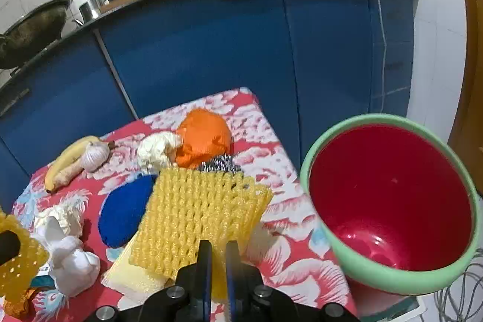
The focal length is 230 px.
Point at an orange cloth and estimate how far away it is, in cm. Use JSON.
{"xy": [204, 130], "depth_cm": 25.5}
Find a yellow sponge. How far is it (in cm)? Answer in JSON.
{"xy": [192, 206], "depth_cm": 14.5}
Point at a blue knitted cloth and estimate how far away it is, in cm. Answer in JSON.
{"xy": [123, 208], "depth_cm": 21.4}
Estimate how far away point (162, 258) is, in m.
0.135
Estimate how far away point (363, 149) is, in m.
0.291
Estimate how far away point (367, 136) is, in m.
0.277
